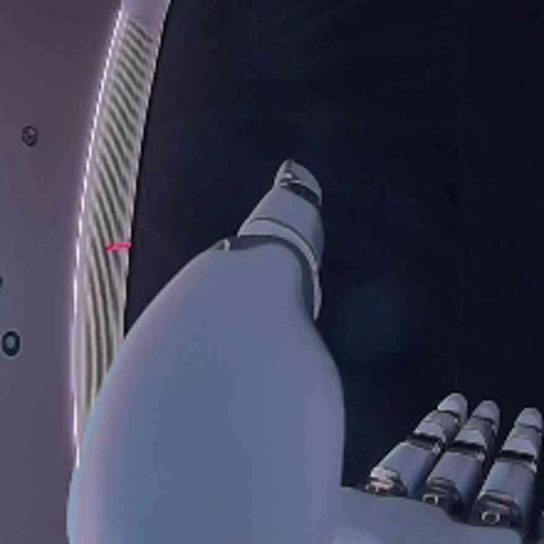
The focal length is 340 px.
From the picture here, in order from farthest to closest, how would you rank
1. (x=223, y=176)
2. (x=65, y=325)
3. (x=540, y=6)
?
(x=65, y=325), (x=223, y=176), (x=540, y=6)

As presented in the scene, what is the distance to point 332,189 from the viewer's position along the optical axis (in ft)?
2.51

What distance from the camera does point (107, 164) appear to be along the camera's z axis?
1474 millimetres

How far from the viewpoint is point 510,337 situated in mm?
478

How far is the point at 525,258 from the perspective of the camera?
471 mm

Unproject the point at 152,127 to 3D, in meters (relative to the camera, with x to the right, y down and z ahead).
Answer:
(-0.563, -0.526, 1.484)

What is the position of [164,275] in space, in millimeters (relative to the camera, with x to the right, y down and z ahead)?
(-401, 8, 1242)

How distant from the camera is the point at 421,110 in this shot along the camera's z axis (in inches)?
24.86

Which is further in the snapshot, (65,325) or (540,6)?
(65,325)

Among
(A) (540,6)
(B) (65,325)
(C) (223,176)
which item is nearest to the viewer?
(A) (540,6)

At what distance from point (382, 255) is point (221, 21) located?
3.341 ft

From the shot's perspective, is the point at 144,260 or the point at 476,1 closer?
the point at 476,1

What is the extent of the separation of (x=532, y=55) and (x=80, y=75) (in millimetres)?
1734

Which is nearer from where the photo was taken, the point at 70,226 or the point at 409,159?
the point at 409,159

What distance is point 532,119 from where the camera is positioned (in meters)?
0.47

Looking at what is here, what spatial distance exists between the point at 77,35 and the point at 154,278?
105.3cm

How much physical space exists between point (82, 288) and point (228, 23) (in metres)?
1.04

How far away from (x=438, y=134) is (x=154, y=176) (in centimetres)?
115.1

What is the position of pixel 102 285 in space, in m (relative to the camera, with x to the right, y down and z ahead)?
(-0.757, 0.038, 1.433)

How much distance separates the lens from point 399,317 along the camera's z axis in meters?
0.63

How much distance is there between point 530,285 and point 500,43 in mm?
405

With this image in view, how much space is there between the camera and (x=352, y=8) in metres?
0.78

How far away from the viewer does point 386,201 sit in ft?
2.19
